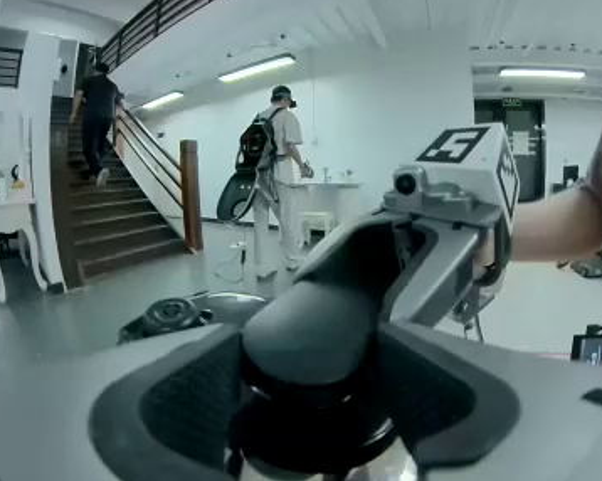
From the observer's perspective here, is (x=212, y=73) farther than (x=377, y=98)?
Yes

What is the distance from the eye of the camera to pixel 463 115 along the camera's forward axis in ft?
7.490

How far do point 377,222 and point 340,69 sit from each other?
3323 millimetres

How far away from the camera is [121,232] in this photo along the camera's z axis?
7.960 feet

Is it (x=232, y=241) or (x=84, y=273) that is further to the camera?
(x=232, y=241)

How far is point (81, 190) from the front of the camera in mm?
2456

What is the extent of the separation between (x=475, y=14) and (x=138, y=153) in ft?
15.008

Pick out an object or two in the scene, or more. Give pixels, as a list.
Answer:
- handle (313,355)

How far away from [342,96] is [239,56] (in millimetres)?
1580

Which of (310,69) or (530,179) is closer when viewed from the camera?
(310,69)

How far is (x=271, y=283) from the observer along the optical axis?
6.862 feet

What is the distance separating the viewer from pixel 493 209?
0.480 feet

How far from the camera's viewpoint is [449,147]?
183 mm

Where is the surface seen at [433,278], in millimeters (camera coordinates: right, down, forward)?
(67, 21, 122)

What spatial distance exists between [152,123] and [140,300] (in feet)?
14.720

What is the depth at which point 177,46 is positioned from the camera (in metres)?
2.412

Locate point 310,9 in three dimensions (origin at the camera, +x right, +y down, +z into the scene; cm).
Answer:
(7.8, -208.5, 172.6)

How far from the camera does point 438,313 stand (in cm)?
12.4
